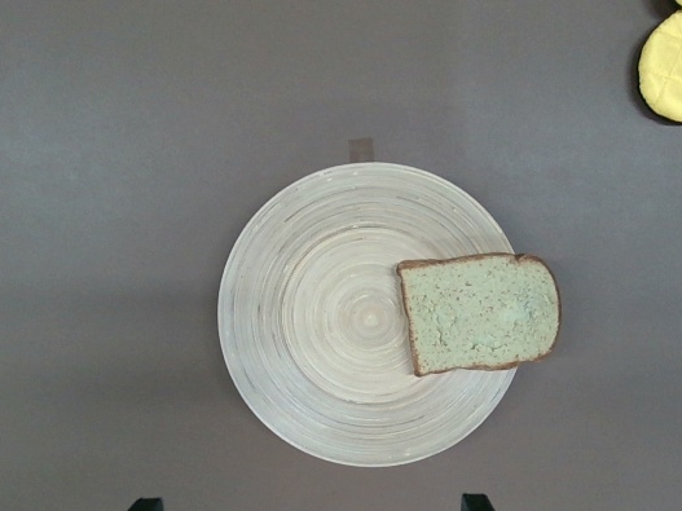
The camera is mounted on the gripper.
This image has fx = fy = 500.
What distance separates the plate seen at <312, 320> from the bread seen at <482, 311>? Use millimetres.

169 millimetres.

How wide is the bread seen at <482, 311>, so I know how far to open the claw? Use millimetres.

138 millimetres.

